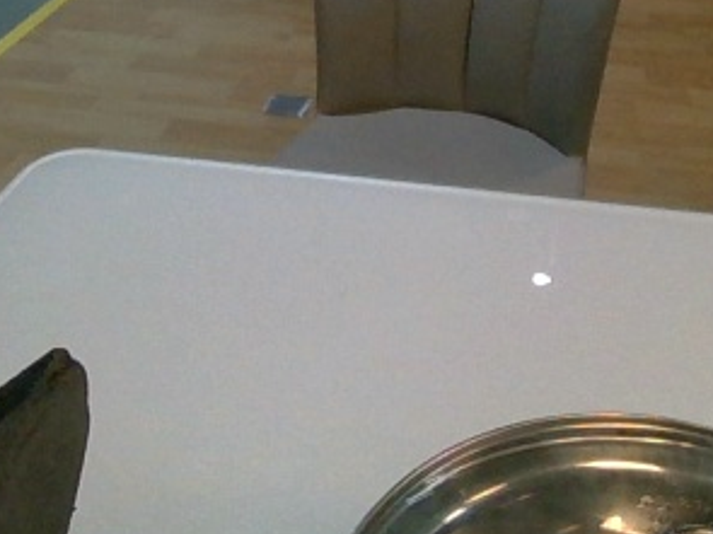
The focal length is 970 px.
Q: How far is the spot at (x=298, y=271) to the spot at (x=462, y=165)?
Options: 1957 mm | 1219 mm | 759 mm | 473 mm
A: 759 mm
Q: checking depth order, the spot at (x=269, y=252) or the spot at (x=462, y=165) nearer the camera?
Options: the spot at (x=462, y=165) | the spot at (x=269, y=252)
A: the spot at (x=269, y=252)
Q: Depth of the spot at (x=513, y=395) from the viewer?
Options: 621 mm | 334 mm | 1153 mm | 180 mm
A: 621 mm
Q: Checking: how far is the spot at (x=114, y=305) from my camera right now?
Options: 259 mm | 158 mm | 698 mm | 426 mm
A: 698 mm
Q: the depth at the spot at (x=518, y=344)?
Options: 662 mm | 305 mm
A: 662 mm
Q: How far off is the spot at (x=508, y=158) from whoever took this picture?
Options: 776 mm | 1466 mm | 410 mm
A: 1466 mm
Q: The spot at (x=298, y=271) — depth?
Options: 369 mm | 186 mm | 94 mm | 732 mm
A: 732 mm
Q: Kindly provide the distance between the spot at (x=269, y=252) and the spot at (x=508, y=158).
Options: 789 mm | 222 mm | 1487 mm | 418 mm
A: 789 mm
